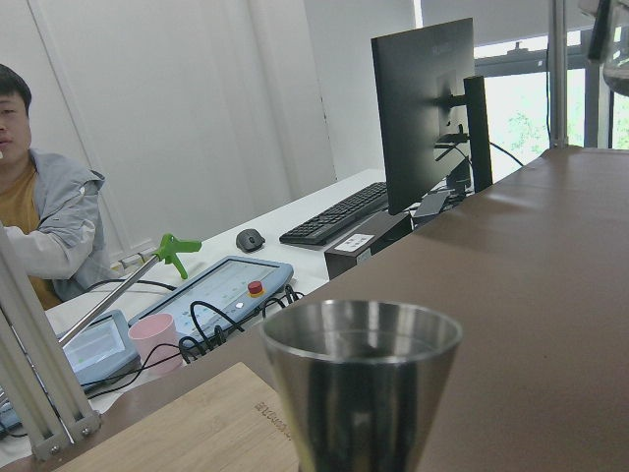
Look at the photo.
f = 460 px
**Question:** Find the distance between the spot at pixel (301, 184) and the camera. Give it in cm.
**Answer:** The spot at pixel (301, 184) sits about 256.2 centimetres away.

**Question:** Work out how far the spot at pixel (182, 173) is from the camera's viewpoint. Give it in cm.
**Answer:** Somewhere near 255.7 centimetres.

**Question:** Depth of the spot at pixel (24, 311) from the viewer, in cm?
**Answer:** The camera is 44.8 centimetres from the spot at pixel (24, 311).

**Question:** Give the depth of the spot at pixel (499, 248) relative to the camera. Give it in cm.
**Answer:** Somewhere near 73.0 centimetres.

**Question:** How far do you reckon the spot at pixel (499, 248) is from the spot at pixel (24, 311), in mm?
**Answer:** My estimate is 648 millimetres.

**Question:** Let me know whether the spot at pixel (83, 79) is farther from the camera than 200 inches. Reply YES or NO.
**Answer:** NO

